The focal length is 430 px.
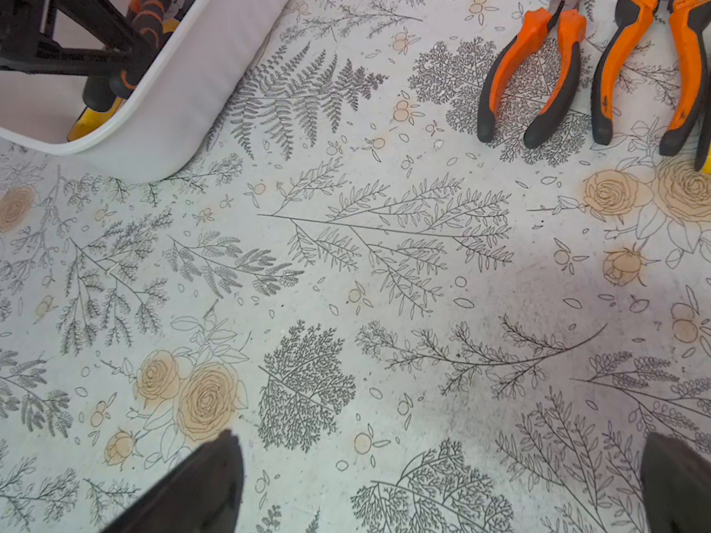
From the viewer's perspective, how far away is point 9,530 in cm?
29.9

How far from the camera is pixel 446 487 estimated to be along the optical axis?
0.672ft

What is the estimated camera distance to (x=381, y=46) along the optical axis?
31.1 cm

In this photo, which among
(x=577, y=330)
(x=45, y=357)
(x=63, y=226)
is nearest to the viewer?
(x=577, y=330)

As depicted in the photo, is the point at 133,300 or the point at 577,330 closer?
the point at 577,330

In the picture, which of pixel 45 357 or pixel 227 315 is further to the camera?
pixel 45 357

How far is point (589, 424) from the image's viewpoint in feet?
0.608

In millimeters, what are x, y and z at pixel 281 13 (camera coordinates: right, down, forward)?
(-61, -202, 368)

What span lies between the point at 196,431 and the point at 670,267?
266 millimetres

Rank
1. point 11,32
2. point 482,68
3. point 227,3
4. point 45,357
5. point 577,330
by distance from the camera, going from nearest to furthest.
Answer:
point 577,330 < point 11,32 < point 482,68 < point 227,3 < point 45,357

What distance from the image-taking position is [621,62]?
21.6 centimetres

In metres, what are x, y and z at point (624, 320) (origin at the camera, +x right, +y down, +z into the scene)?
(0.130, 0.025, 0.191)

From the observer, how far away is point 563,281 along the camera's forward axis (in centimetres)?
20.8

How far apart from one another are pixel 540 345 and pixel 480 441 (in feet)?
0.169

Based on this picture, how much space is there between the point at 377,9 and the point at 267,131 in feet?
0.408

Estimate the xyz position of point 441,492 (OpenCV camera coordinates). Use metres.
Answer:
(0.042, 0.097, 0.205)

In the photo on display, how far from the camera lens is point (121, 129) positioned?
0.950ft

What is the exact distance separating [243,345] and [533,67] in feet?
0.793

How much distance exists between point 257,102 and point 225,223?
9.5 centimetres

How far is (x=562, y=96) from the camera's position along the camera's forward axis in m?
0.220

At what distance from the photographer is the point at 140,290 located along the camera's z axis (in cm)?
32.2

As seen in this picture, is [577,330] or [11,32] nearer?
[577,330]

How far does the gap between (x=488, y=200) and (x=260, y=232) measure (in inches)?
5.90
